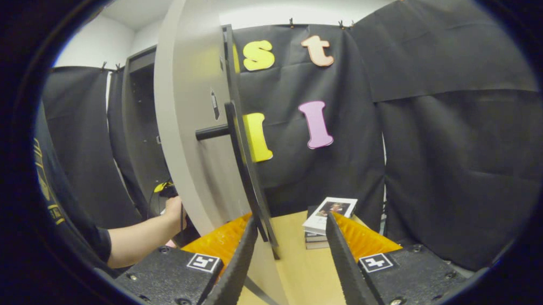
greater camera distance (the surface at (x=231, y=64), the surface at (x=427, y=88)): the surface at (x=427, y=88)
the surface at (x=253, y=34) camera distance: 825 millimetres
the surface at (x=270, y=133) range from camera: 931 millimetres
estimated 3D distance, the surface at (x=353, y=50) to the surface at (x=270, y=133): 784 millimetres
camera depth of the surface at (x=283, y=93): 891 millimetres
